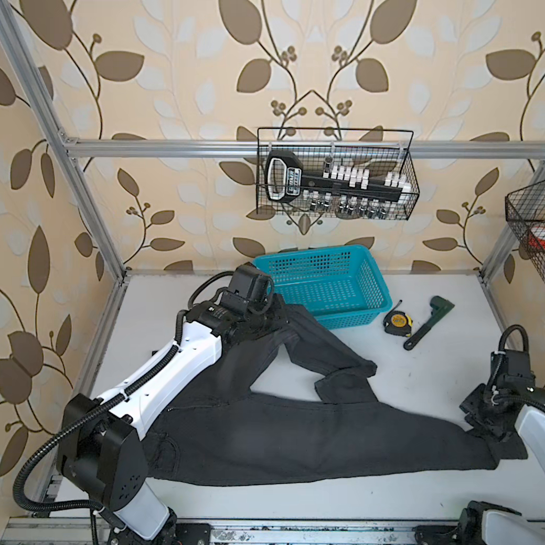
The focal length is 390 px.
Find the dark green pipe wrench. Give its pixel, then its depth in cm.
(439, 305), 112.8 cm
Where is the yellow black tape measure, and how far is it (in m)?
(397, 322), 1.072 m
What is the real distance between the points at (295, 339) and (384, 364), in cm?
38.7
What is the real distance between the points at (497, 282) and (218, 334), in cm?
104.9
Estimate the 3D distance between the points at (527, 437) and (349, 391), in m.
0.414
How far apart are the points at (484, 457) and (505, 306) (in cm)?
55.7
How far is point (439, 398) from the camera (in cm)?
95.9
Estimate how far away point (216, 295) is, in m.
0.648
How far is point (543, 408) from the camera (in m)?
0.550
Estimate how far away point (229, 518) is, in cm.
79.3
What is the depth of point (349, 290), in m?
1.187
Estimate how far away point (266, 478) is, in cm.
82.7
